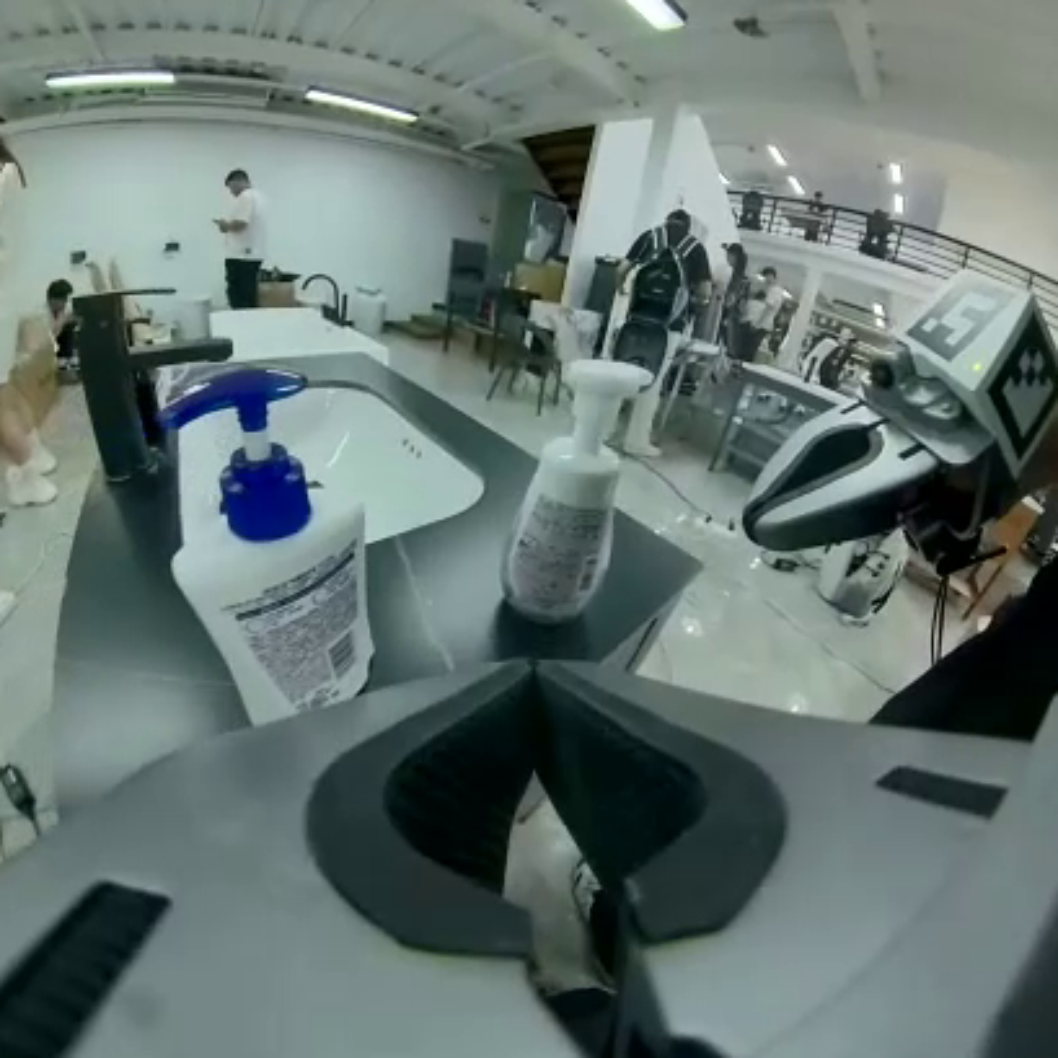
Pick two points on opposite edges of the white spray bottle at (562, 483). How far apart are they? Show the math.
Actual size ≈ 5.1 cm
Edges: (533, 474), (614, 501)
Apparent size = √((614 − 533)² + (501 − 474)²) = 85 px
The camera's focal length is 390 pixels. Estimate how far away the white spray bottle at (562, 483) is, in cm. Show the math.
Depth = focal length × actual size ÷ apparent size = 390 × 5.1 ÷ 85 = 23.4 cm
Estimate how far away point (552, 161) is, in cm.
404.2
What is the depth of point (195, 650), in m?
0.181
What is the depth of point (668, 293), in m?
2.161
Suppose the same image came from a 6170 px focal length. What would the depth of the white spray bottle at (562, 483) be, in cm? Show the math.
Depth = focal length × actual size ÷ apparent size = 6170 × 5.1 ÷ 85 = 370.2 cm
